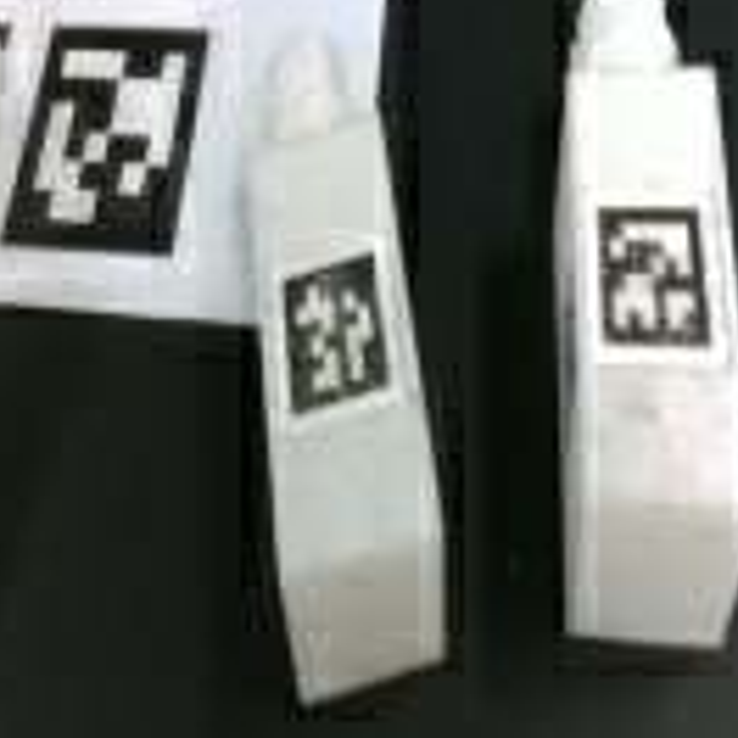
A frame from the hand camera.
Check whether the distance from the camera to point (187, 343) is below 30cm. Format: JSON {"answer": true}
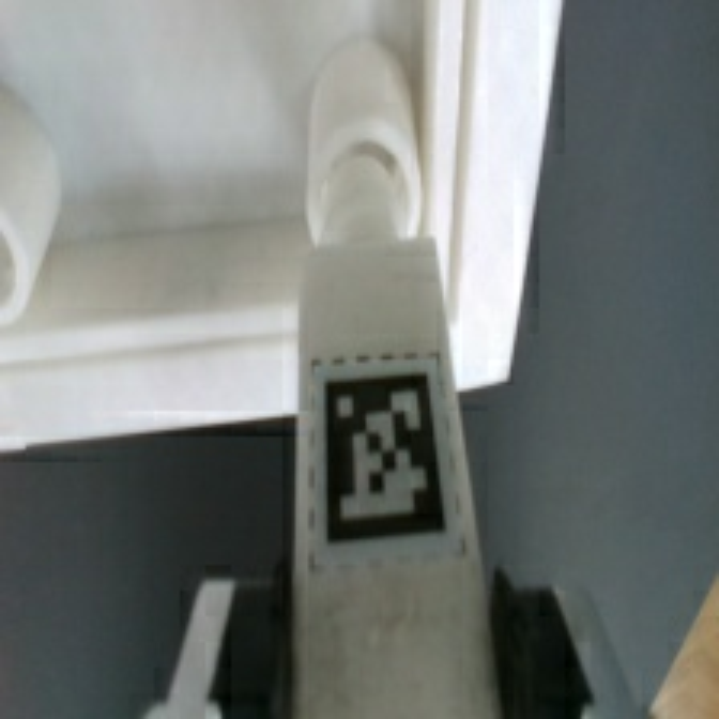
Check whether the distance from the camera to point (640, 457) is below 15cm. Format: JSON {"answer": false}
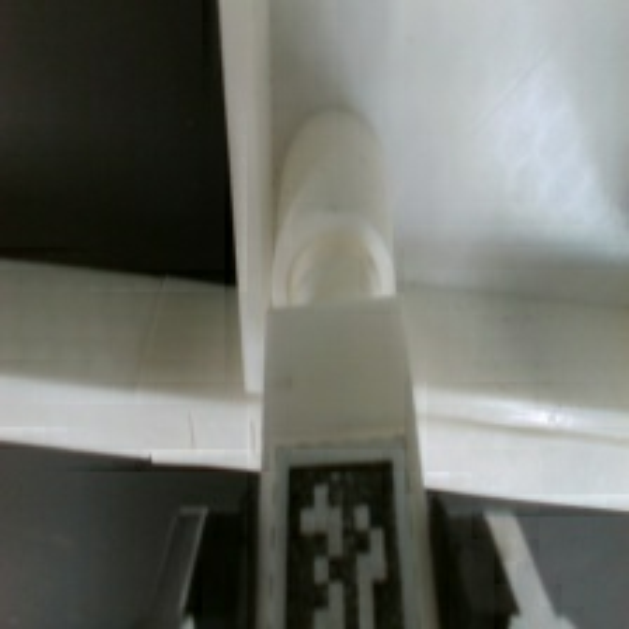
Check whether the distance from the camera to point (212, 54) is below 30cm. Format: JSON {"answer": true}
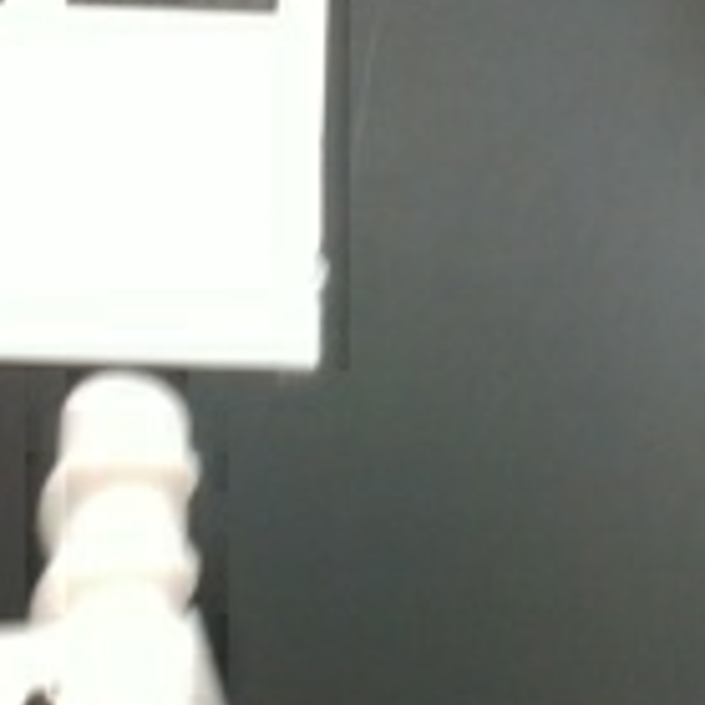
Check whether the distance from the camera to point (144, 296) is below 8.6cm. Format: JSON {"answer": false}
